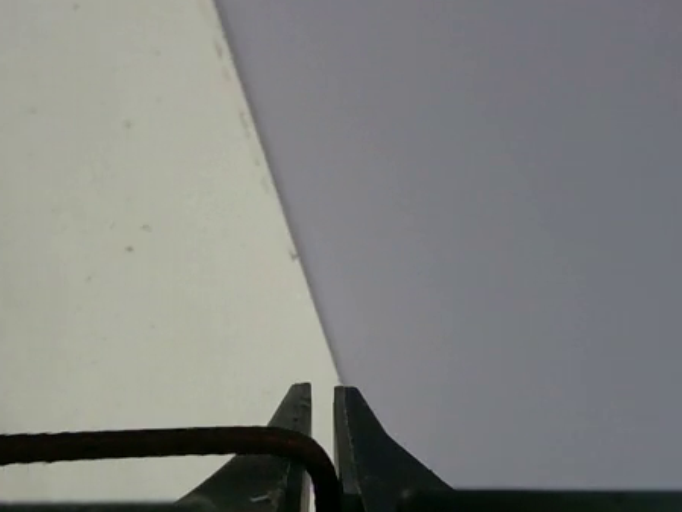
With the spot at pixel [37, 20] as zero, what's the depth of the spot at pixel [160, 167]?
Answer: The spot at pixel [160, 167] is more remote from the camera than the spot at pixel [37, 20] by 8.3 cm.
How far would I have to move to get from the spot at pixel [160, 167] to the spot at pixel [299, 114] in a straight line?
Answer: As the crow flies, the spot at pixel [160, 167] to the spot at pixel [299, 114] is 16.1 cm.
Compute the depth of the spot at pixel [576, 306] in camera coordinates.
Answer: Along the camera's viewing axis, the spot at pixel [576, 306] is 55.9 cm out.
